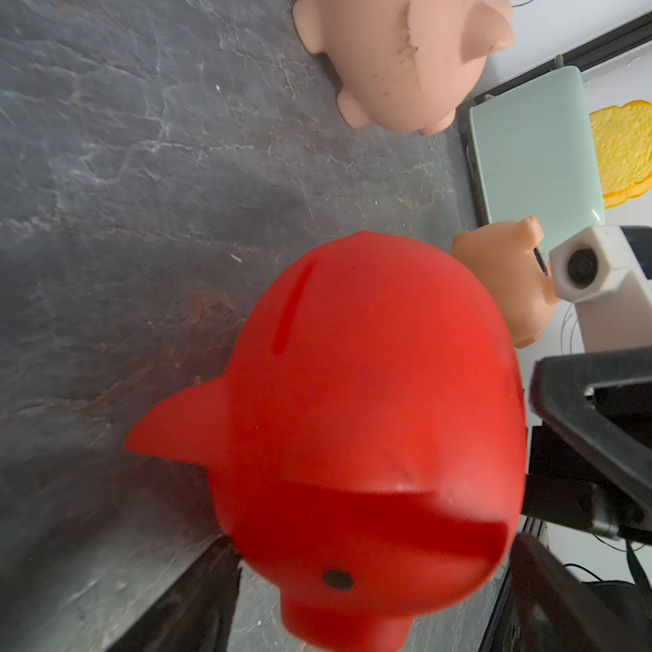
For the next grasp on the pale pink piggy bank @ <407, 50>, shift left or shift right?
right
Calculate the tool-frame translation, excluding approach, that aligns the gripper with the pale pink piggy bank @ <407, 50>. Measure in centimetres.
right: 1.9, up: 12.6
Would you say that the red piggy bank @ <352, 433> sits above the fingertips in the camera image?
yes
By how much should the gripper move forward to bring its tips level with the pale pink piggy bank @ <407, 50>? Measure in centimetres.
18.5
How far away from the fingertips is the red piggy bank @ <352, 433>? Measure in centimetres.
3.9
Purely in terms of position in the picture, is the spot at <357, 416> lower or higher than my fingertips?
higher
